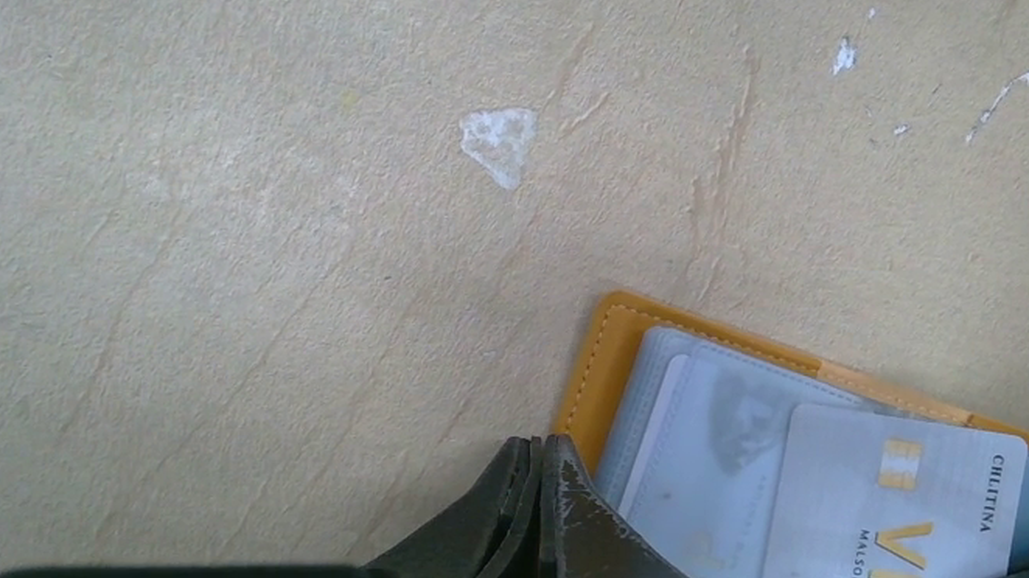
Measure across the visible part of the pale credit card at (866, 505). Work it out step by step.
True size ≈ 5.5 cm
Endpoints: (778, 492), (1013, 528)
Apparent size = √((1013 - 778)² + (528 - 492)²) = 238 px
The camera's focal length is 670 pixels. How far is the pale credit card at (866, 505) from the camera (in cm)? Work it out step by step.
Distance from the camera = focal length · true size / apparent size = 670 · 5.5 / 238 = 15.5 cm
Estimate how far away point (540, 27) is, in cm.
14.3
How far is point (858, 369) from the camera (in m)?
0.167
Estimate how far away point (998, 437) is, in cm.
15.4
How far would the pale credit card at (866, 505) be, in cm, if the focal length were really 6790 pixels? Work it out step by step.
Distance from the camera = focal length · true size / apparent size = 6790 · 5.5 / 238 = 156.9 cm
